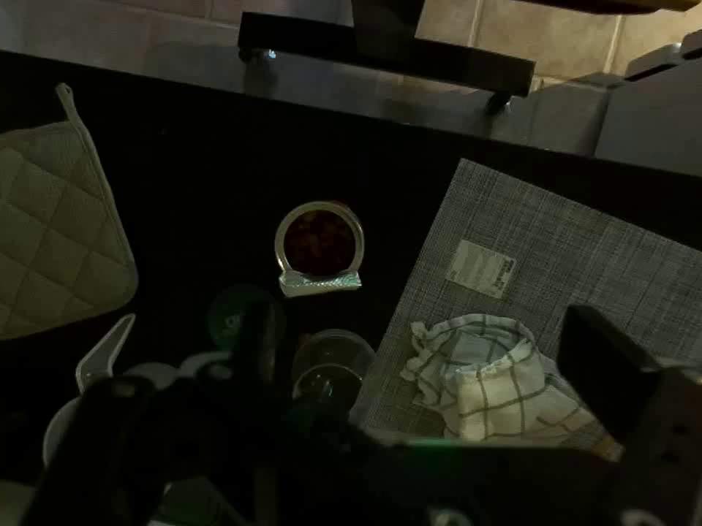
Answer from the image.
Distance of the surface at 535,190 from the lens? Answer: Relative to the camera, the surface at 535,190 sits at a depth of 0.551 m.
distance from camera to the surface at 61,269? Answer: Measured from the camera, the surface at 61,269 is 0.566 m away.
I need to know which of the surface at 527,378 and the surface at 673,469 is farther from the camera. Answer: In terms of distance to the camera, between the surface at 527,378 and the surface at 673,469 the larger belongs to the surface at 527,378.
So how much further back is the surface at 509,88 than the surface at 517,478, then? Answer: From the camera, the surface at 509,88 is more distant than the surface at 517,478 by 1.043 m.
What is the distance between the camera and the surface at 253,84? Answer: Measured from the camera, the surface at 253,84 is 1.229 m away.
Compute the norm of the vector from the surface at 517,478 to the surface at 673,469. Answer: From the surface at 517,478 to the surface at 673,469 it is 0.022 m.
